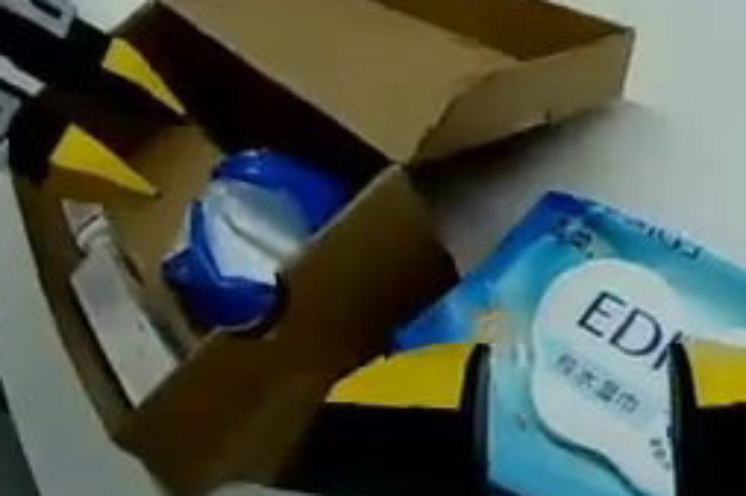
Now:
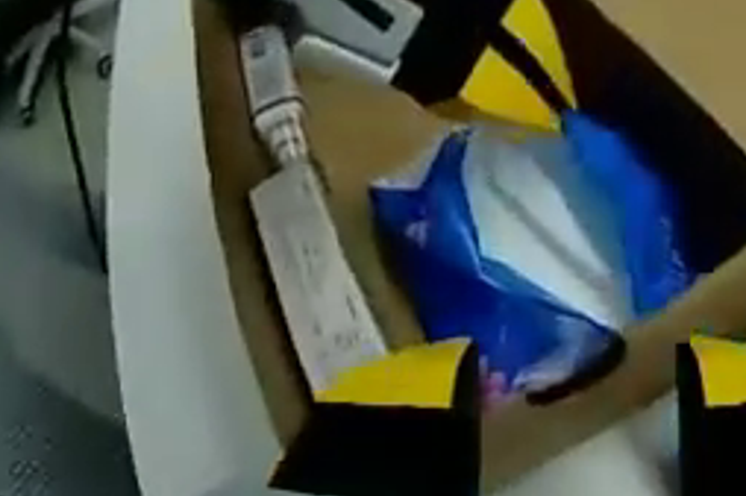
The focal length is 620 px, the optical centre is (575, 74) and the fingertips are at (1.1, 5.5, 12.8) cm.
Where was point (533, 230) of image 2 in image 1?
[252, 243]
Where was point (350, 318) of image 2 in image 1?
[143, 336]
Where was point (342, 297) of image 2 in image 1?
[135, 325]
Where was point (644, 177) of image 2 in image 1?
[319, 179]
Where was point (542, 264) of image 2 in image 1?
[258, 264]
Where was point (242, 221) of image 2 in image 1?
[69, 300]
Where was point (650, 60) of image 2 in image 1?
[293, 93]
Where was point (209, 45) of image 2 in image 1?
[31, 199]
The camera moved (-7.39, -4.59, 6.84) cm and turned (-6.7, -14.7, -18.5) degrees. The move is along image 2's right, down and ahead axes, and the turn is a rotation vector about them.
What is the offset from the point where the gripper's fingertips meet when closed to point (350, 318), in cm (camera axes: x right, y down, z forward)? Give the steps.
Same point in image 1: (143, 336)
Lens distortion: large, but it mostly cancels out here
Without the rotation = (143, 336) rotated by (6.7, 14.7, 18.5) degrees = (315, 125)
Disparity in y = 125 - 318 = -193 px
Pixels from centre = 125 - 74 = 51 px
Depth = (focal length * move down - pixels from centre * move ahead) / disparity = (620 * (-4.59) - 51 * 6.84) / (-193) = (-2845.8 - 348.84) / (-193) = -3194.64 / (-193) = 16.6 cm
Right of the camera ≈ -6.7 cm
Down from the camera ≈ 7.3 cm
From the fingertips = (right, down, depth) - fingertips = (-6.7, 7.3, 16.6) - (1.1, 5.5, 12.8) = (-7.8, 1.8, 3.8) cm
Would closing now pinch that exact spot? no
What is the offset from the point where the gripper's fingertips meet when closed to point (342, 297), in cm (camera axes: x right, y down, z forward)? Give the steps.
Same point in image 1: (135, 325)
Lens distortion: large, but it mostly cancels out here
Without the rotation = (135, 325) rotated by (6.7, 14.7, 18.5) degrees = (312, 114)
Disparity in y = 114 - 297 = -183 px
Pixels from centre = 114 - 74 = 40 px
Depth = (focal length * move down - pixels from centre * move ahead) / disparity = (620 * (-4.59) - 40 * 6.84) / (-183) = (-2845.8 - 273.6) / (-183) = -3119.4 / (-183) = 17.0 cm
Right of the camera ≈ -7.1 cm
Down from the camera ≈ 6.8 cm
From the fingertips = (right, down, depth) - fingertips = (-7.1, 6.8, 17.0) - (1.1, 5.5, 12.8) = (-8.2, 1.3, 4.2) cm
Would closing now pinch that exact spot? no
